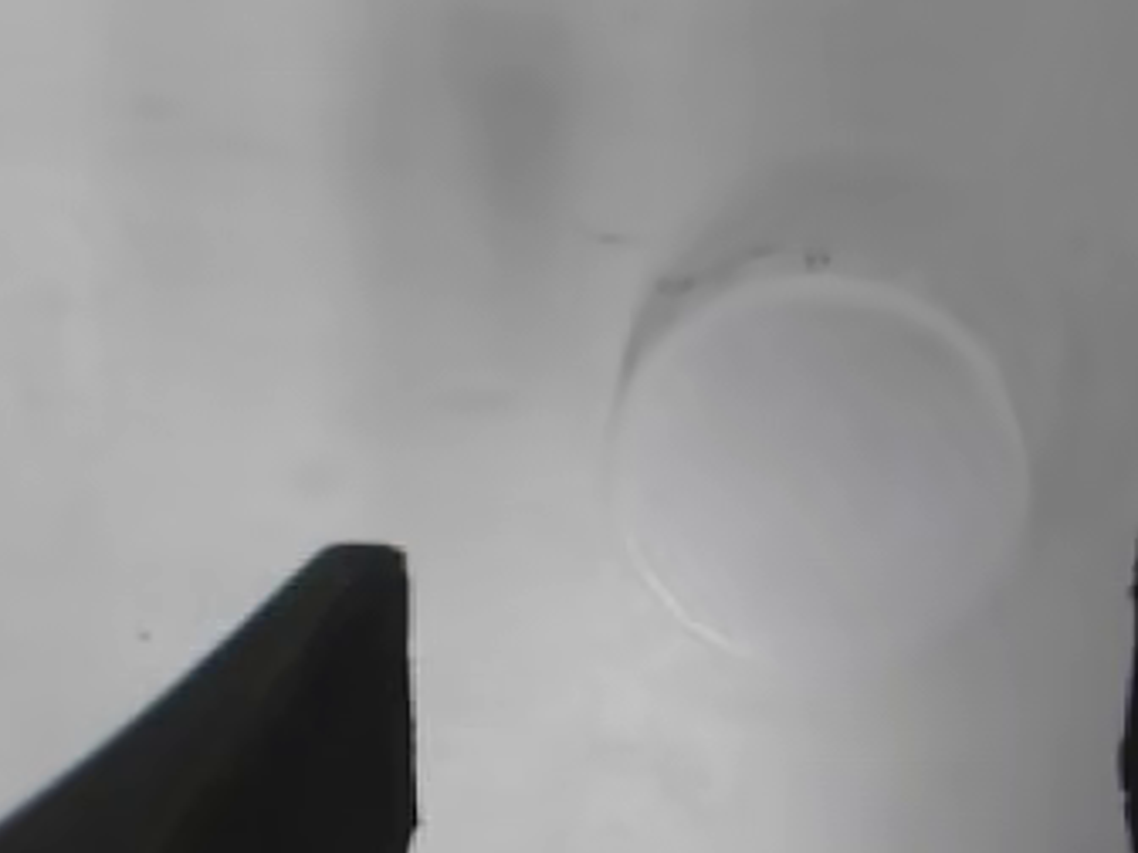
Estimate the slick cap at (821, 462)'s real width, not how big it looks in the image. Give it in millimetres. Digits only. 41
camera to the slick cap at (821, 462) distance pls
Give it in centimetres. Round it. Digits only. 16
